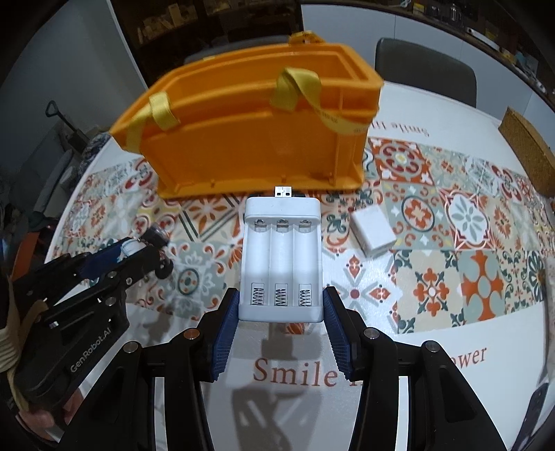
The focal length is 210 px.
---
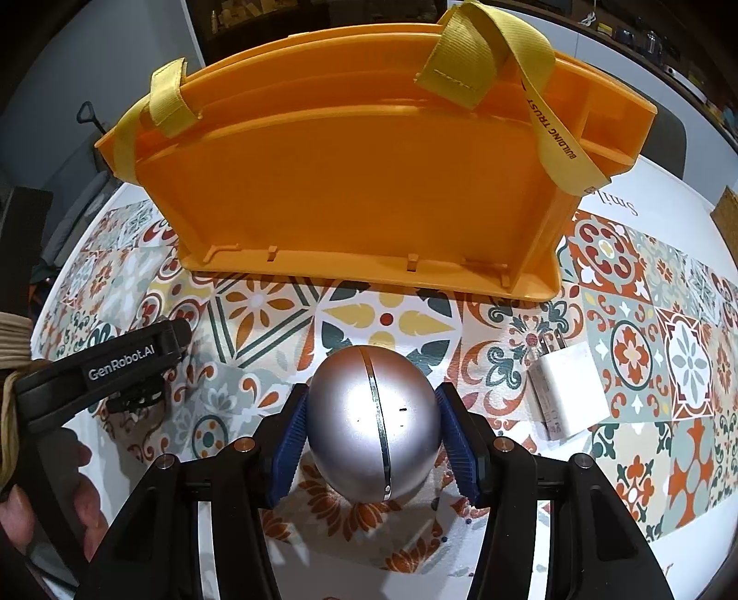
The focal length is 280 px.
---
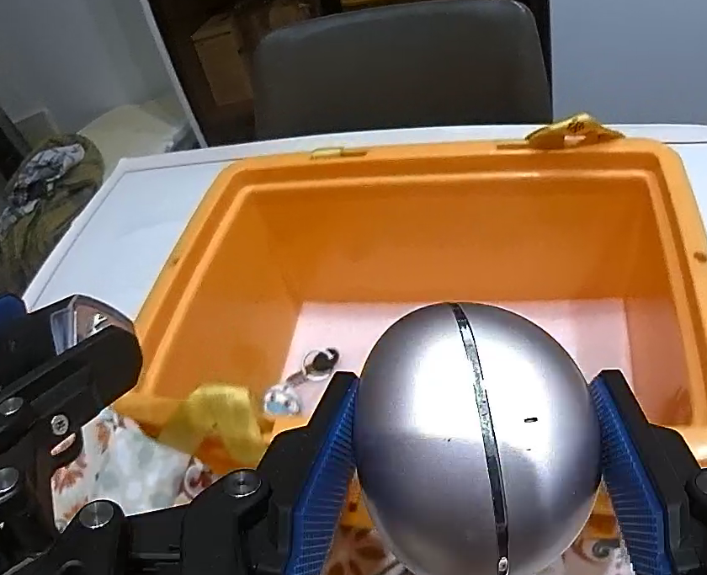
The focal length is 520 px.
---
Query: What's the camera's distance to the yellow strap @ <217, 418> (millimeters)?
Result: about 209 mm
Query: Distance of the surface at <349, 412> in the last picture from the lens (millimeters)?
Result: about 107 mm
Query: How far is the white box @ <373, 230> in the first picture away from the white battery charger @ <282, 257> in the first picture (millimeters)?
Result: about 123 mm
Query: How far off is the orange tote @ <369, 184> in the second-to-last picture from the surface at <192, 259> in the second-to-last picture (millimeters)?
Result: about 164 mm
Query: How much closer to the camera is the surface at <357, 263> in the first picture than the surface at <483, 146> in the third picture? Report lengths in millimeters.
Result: 77 mm
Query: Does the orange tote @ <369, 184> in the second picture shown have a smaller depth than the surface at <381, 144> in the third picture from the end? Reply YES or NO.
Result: YES
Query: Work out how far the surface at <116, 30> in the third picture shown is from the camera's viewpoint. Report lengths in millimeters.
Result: about 1425 mm
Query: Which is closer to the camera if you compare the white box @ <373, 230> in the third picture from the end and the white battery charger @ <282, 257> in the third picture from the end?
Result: the white battery charger
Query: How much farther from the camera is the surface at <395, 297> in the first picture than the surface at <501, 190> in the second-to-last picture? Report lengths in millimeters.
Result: 84 mm
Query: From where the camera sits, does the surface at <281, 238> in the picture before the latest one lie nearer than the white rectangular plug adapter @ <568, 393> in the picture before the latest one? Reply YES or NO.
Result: NO
